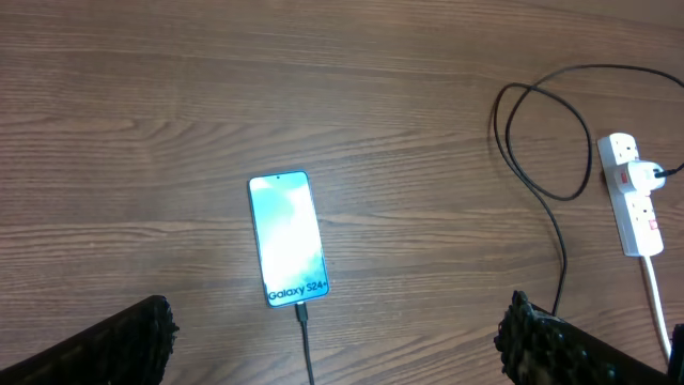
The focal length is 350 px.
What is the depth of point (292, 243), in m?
0.423
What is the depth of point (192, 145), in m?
0.423
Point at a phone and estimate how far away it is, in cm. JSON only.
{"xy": [285, 237], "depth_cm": 42.2}
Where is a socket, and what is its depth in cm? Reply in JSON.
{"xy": [631, 209], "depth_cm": 56.1}
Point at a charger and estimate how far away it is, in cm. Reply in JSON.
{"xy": [307, 342], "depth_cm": 41.0}
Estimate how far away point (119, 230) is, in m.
0.383
